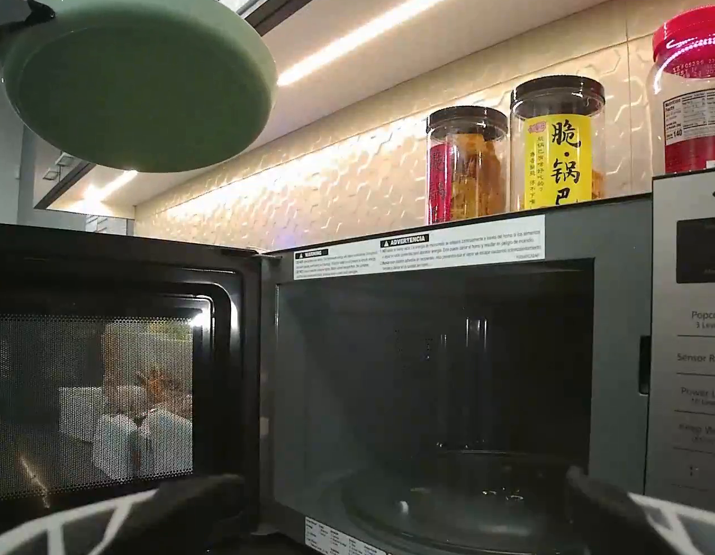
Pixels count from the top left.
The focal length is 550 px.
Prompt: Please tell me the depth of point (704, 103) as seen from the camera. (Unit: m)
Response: Roughly 0.455 metres from the viewpoint.

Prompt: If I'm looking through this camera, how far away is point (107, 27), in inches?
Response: About 11.9 inches from the camera.

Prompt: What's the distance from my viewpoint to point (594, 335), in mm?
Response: Somewhere near 305 millimetres.

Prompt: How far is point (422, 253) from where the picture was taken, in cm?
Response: That's 41.6 centimetres.

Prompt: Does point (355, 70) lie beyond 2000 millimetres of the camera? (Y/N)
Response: N

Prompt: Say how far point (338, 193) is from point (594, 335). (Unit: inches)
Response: roughly 33.5 inches

